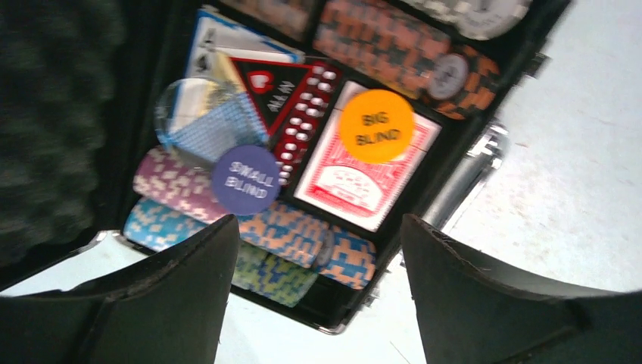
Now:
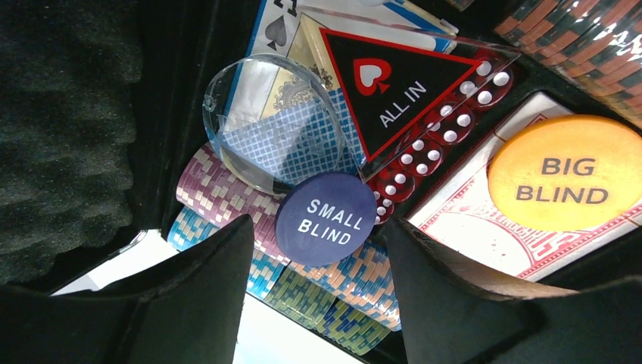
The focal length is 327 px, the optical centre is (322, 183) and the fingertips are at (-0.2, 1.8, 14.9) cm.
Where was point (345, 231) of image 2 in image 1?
[261, 188]
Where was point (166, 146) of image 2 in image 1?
[127, 151]
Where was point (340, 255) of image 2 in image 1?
[260, 206]
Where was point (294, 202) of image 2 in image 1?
[220, 167]
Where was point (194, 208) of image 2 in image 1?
[150, 191]
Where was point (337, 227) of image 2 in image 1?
[254, 184]
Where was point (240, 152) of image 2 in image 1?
[183, 144]
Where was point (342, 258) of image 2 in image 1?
[262, 210]
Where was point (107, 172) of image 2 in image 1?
[80, 172]
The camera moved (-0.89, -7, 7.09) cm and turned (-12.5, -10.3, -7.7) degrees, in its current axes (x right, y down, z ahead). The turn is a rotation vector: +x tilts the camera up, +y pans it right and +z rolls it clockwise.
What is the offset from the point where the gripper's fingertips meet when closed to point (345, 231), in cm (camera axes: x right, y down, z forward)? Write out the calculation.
Match in image 1: (261, 188)
Lens distortion: small
Without the rotation = (261, 188) rotated by (12.5, 10.3, 7.7) degrees = (325, 112)
Parallax in y = 112 - 231 = -119 px
Pixels from centre = 112 - 183 = -71 px
Depth = (focal length × move down - pixels from centre × move ahead) / parallax = (327 × (-7) - (-71) × 7.09) / (-119) = (-2289 - (-503.39)) / (-119) = -1785.61 / (-119) = 15.0 cm
Right of the camera = (x - centre x) × depth / focal length = (345 - 322) × 15.0 / 327 = 1.1 cm
Down from the camera = (y - centre y) × depth / focal length = (231 - 183) × 15.0 / 327 = 2.2 cm
From the fingertips = (right, down, depth) - fingertips = (1.1, 2.2, 15.0) - (-0.2, 1.8, 14.9) = (1.3, 0.4, 0.1) cm
Between the fingers? yes
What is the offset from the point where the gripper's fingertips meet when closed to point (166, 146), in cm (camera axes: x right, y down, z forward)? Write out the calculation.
Match in image 1: (127, 151)
Lens distortion: small
Without the rotation = (127, 151) rotated by (12.5, 10.3, 7.7) degrees = (202, 60)
Parallax in y = 60 - 146 = -86 px
Pixels from centre = 60 - 183 = -123 px
Depth = (focal length × move down - pixels from centre × move ahead) / parallax = (327 × (-7) - (-123) × 7.09) / (-86) = (-2289 - (-872.07)) / (-86) = -1416.93 / (-86) = 16.5 cm
Right of the camera = (x - centre x) × depth / focal length = (166 - 322) × 16.5 / 327 = -7.9 cm
Down from the camera = (y - centre y) × depth / focal length = (146 - 183) × 16.5 / 327 = -1.9 cm
From the fingertips = (right, down, depth) - fingertips = (-7.9, -1.9, 16.5) - (-0.2, 1.8, 14.9) = (-7.7, -3.7, 1.6) cm
Between the fingers? no
